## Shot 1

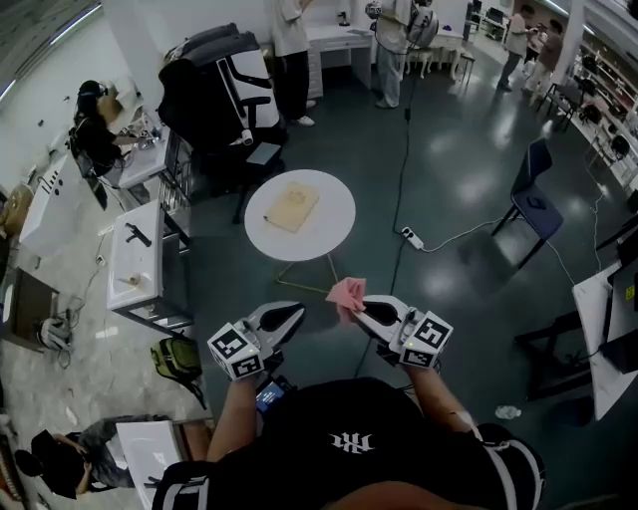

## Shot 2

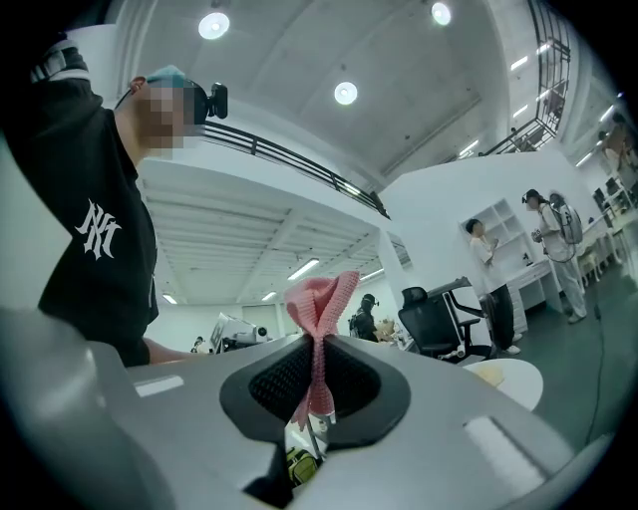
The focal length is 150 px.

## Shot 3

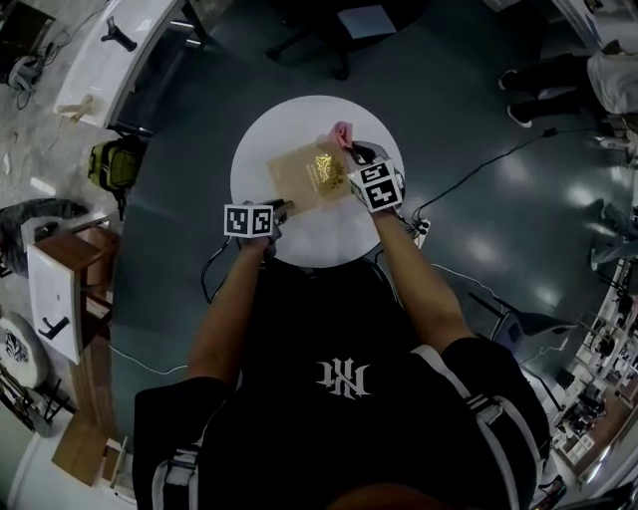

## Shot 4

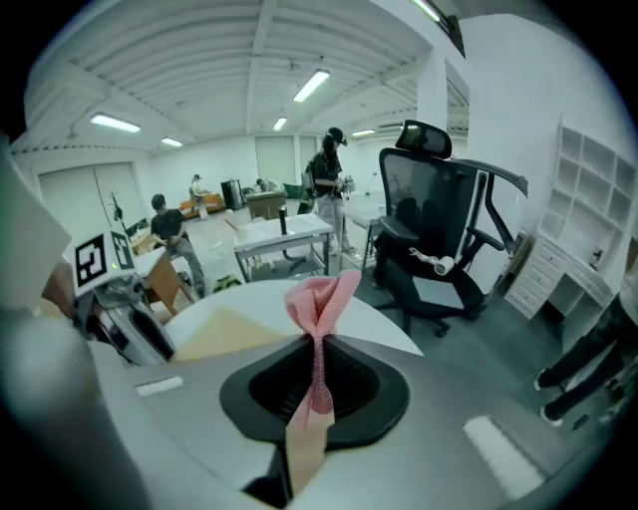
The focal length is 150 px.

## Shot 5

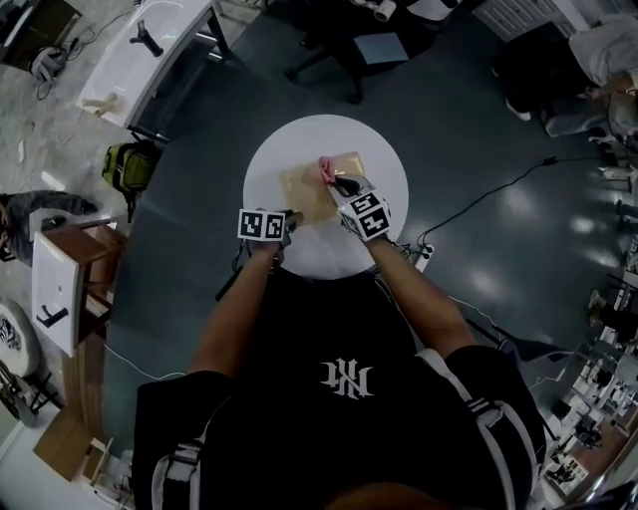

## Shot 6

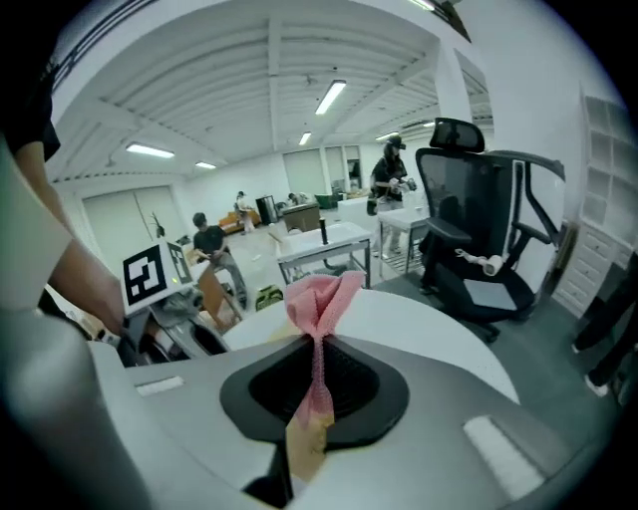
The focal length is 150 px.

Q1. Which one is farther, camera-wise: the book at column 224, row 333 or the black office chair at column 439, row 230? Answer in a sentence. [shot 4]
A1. The black office chair is the farther one.

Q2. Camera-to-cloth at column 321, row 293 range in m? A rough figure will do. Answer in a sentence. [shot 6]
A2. I'd estimate 0.1 m.

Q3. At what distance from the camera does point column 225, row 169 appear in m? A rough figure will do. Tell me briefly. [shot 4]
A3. Looks like 4.1 m.

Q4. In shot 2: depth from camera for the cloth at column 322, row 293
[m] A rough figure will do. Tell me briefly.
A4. Maybe 0.1 m.

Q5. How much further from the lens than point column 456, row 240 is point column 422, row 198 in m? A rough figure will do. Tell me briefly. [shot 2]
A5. 0.5 m, approximately.

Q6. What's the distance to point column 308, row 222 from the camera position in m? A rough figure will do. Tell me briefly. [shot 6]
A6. 3.1 m or so.

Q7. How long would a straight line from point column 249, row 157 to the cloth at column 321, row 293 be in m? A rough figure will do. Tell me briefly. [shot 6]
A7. approx 6.0 m

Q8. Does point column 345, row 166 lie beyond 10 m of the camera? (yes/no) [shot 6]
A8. no

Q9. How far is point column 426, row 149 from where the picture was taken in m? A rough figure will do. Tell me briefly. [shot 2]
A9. 4.3 m, roughly.

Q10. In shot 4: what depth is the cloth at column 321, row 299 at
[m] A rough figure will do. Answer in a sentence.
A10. The depth is 0.1 m.

